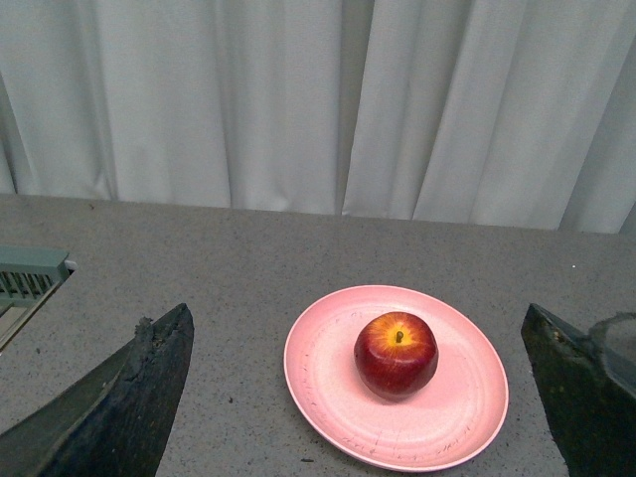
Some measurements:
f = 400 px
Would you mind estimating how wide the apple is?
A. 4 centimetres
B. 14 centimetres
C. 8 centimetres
C
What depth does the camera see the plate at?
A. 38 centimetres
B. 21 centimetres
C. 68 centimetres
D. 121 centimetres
A
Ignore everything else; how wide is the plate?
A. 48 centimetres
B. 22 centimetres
B
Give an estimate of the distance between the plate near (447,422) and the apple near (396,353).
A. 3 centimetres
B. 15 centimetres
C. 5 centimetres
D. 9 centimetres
D
